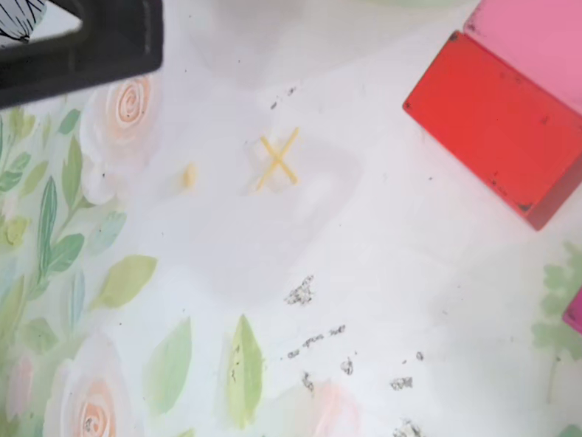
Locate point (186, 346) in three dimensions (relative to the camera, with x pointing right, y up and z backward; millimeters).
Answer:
(-48, -58, -247)

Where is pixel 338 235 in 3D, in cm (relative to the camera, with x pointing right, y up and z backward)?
(2.0, -0.7, -19.5)

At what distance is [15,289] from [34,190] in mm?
67

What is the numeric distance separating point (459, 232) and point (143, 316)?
0.181 meters

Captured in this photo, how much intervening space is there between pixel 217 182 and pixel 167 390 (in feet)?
0.318

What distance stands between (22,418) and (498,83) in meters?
0.348

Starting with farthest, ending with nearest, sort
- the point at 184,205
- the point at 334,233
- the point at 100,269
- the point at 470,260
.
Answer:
the point at 100,269 > the point at 184,205 > the point at 334,233 > the point at 470,260

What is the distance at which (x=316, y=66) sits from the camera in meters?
0.225

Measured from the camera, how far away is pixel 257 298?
0.720 feet

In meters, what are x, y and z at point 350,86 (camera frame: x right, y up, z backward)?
(0.026, 0.049, -0.208)

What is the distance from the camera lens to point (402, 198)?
0.178 metres

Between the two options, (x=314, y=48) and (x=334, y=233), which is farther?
(x=314, y=48)

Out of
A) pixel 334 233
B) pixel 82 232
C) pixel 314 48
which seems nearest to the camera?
pixel 334 233

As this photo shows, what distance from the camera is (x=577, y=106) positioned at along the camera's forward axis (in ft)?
0.418

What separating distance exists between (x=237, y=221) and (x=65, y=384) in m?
0.162

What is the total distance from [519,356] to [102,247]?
25.5cm

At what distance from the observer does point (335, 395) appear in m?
0.180

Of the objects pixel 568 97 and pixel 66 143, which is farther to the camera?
pixel 66 143

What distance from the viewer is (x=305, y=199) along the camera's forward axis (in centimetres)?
21.2

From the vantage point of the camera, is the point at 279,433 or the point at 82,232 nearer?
the point at 279,433

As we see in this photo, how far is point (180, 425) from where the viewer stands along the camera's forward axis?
239 mm

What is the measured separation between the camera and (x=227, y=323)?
230mm

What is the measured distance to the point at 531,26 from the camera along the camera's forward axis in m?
0.142
